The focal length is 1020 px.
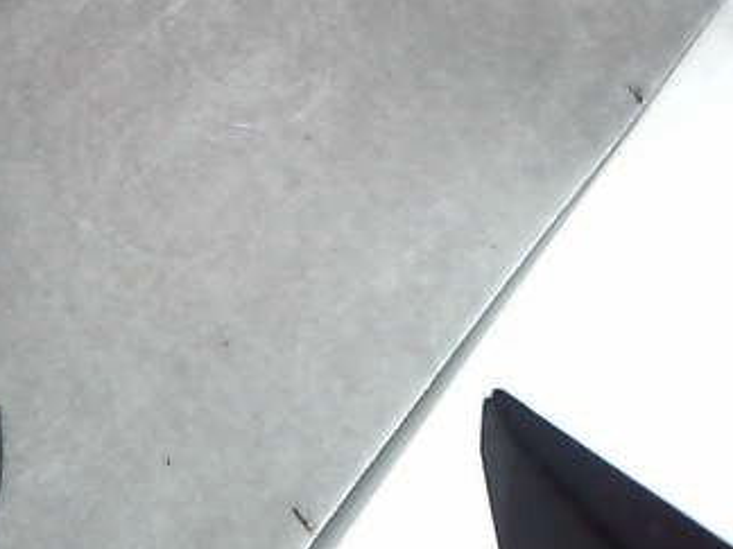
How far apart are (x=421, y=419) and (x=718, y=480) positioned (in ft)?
0.44

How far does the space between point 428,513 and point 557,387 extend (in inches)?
2.76

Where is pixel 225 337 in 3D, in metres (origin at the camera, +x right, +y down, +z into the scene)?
(-0.042, 0.019, 0.306)

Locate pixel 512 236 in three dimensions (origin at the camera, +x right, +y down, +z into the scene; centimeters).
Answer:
(5.1, -1.4, 37.3)

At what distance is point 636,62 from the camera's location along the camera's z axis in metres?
0.42

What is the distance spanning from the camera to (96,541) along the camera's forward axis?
276mm

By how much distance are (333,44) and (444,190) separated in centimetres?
6.4

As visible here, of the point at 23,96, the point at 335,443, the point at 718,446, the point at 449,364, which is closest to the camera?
the point at 23,96

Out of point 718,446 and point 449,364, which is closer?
point 449,364

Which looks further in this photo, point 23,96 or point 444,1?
point 444,1

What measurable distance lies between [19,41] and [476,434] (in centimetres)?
19.3

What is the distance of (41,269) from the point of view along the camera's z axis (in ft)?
0.91

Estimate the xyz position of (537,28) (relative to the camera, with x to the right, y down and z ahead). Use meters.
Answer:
(0.065, -0.095, 0.397)

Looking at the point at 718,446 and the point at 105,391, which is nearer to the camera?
the point at 105,391

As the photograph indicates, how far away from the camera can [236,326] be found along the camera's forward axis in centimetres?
30.8

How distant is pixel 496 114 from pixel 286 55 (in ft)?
0.29

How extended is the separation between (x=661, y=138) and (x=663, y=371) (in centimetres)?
9.3

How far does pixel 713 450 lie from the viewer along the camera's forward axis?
0.41 meters

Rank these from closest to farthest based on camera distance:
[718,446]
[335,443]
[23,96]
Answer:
[23,96] < [335,443] < [718,446]

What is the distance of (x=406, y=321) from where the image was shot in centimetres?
34.2

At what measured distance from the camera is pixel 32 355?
10.75 inches

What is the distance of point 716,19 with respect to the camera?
457 mm

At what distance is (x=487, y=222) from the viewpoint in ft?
1.21
